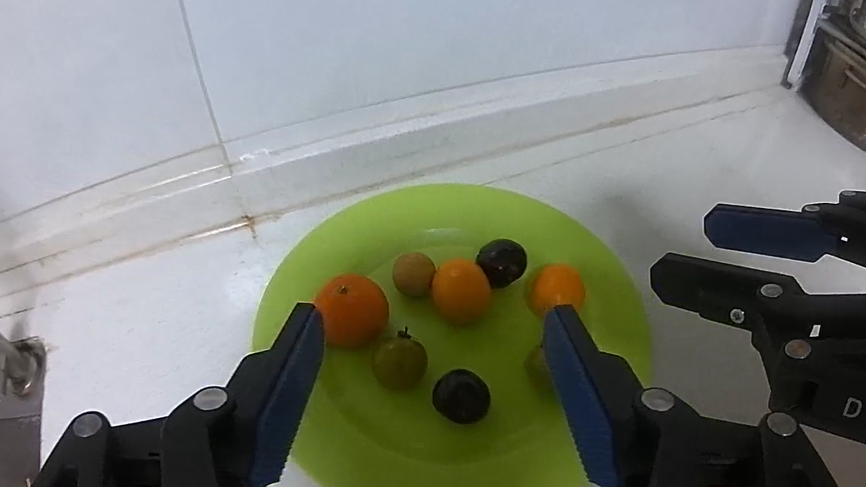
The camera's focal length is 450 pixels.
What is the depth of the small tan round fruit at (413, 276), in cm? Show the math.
True size ≈ 2.6 cm
Edge pixels: (413, 252), (413, 297)
Size in pixels = 297 - 252 = 45 px
Distance = focal length · true size / size in pixels = 450 · 2.6 / 45 = 26.0 cm
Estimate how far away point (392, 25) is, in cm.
28.4
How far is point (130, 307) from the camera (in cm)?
25.7
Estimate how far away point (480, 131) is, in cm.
35.3
